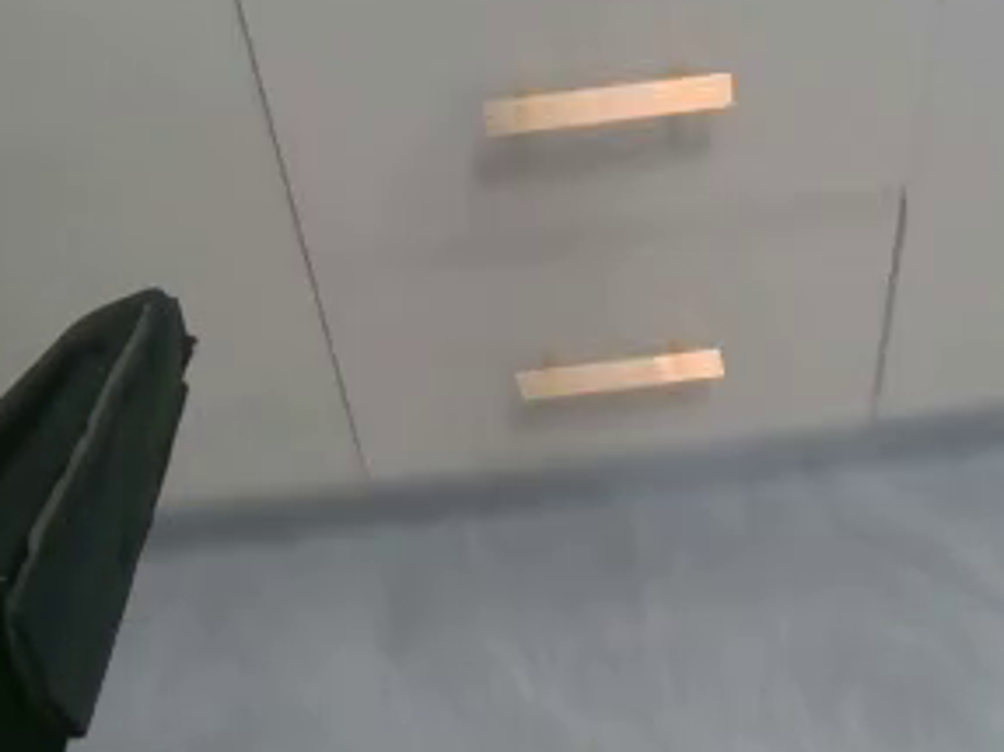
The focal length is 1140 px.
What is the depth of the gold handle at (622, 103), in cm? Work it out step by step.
True size: about 14.8 cm
Edges: (484, 121), (734, 89)
Size in the image = sqrt((734 - 484)^2 + (121 - 89)^2) = 252 px
Distance from the camera = focal length * true size / size in the image = 1140 * 14.8 / 252 = 67.0 cm
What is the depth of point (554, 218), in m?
0.73
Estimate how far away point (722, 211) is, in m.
0.73
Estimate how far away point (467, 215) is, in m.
0.72
